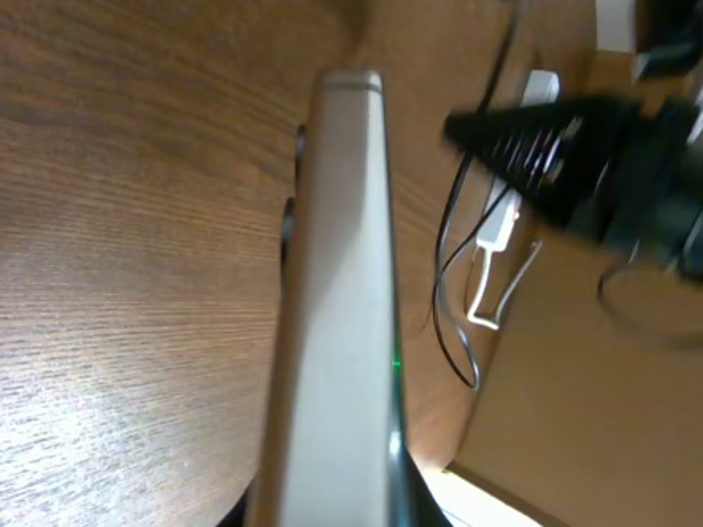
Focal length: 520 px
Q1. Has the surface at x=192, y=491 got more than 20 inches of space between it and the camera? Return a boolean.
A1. False

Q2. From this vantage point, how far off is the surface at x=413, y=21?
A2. 12.1 inches.

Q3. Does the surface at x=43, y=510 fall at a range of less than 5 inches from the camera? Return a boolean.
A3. False

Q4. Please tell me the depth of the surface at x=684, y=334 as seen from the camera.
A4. 32.2 inches.

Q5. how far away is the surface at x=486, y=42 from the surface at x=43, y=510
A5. 16.7 inches.

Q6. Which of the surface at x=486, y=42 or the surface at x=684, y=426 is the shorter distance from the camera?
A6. The surface at x=486, y=42.

